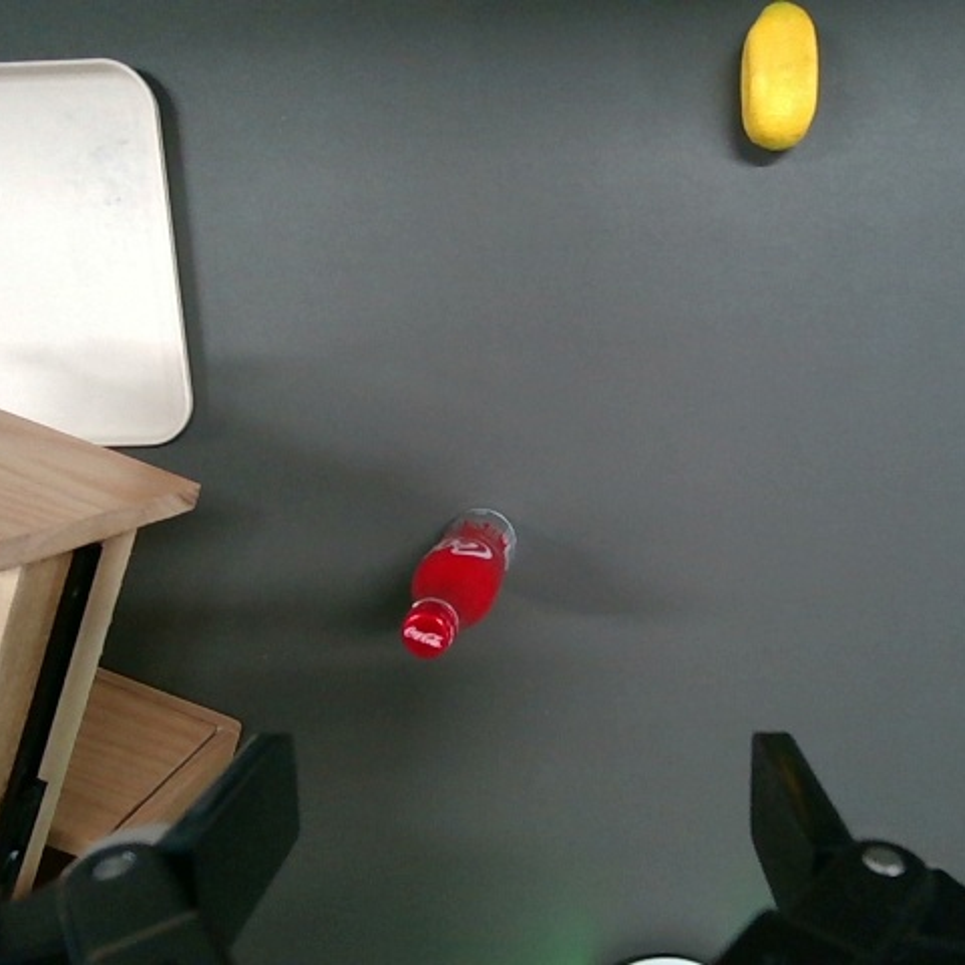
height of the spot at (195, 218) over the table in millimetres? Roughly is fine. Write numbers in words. Zero millimetres
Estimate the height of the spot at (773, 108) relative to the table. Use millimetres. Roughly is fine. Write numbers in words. Sixty-one millimetres
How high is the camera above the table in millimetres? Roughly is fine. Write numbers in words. Five hundred seventy-seven millimetres
